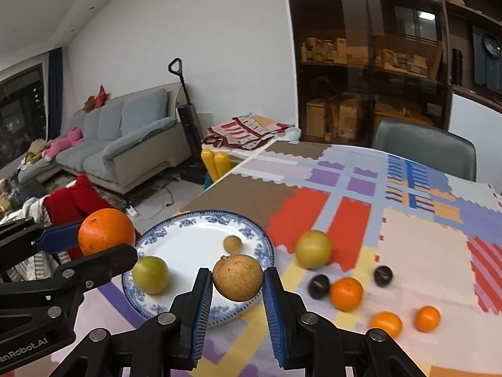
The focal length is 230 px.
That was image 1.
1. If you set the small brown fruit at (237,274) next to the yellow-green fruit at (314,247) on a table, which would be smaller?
The small brown fruit
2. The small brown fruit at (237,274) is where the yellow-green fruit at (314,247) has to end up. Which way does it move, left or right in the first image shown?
Left
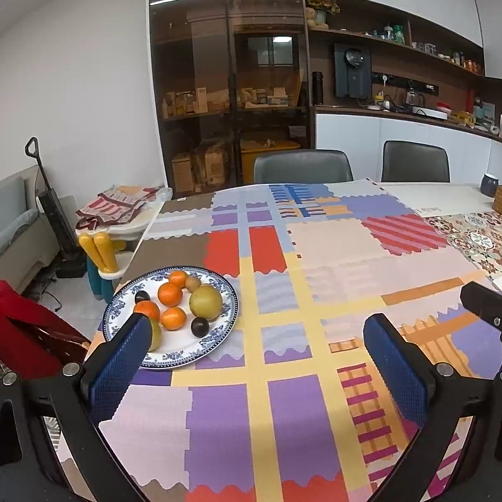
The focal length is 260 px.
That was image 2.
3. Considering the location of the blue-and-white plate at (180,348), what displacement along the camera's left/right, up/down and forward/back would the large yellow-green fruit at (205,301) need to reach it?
Left 3.2 cm; down 5.8 cm; back 3.0 cm
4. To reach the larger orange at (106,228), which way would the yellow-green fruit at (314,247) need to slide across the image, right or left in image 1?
Left
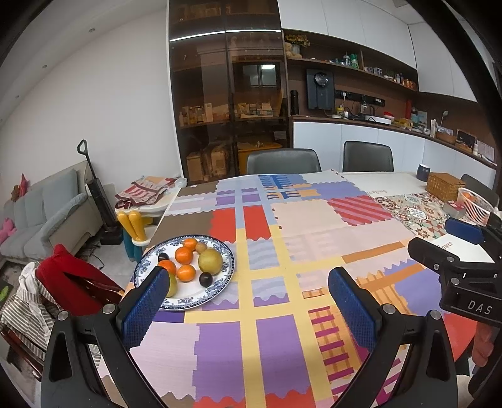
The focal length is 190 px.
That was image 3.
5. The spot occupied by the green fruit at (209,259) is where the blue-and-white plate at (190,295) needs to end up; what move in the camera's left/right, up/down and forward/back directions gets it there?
Right 3.1 cm; up 5.9 cm; forward 3.5 cm
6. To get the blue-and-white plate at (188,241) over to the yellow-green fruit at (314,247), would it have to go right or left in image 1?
Right
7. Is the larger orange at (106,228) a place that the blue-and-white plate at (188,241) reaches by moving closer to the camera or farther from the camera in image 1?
Closer
